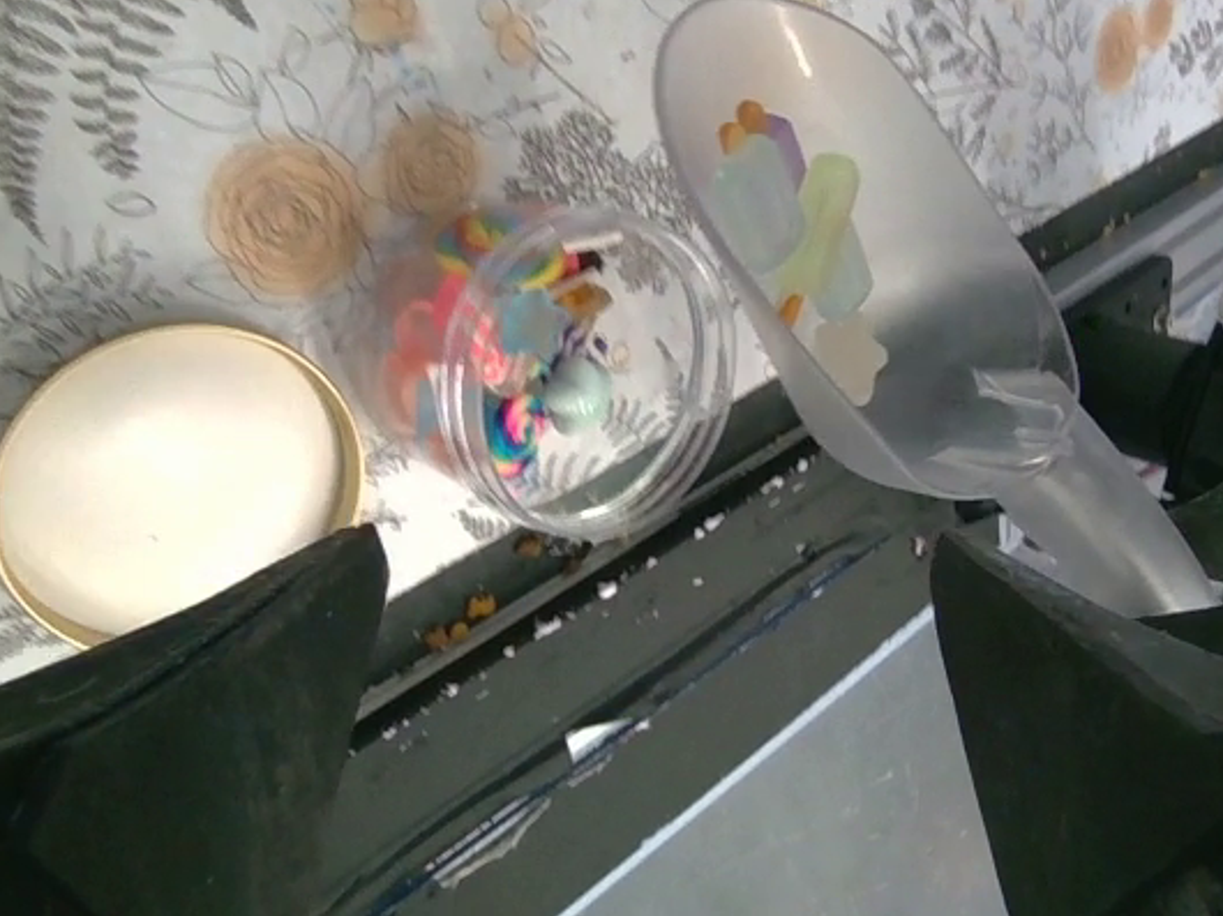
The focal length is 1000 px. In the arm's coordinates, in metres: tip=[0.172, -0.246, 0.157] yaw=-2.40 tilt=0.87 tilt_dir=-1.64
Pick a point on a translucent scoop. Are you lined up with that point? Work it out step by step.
Translucent scoop: at (901, 308)
Going straight down, the gripper lands at: (293, 369)
Error right in the image ≈ 0.084 m
Error up in the image ≈ 0.023 m
Image right, in the arm's axes = (cos(yaw), sin(yaw)) = (cos(-2.40), sin(-2.40)) = (-0.737, -0.675)
Image up, in the arm's axes = (-sin(yaw), cos(yaw)) = (0.675, -0.737)
Move = error right × image right + error up × image up = 0.084 × (-0.737, -0.675) + 0.023 × (0.675, -0.737) = (-0.046, -0.074) m
New position = tip + move = (0.172, -0.246) + (-0.046, -0.074) = (0.126, -0.320) m
Distance to move = √((-0.046)² + (-0.074)²) = 0.087 m
Lined up (within 0.02 m)? 0.087 ≥ 0.02, so no
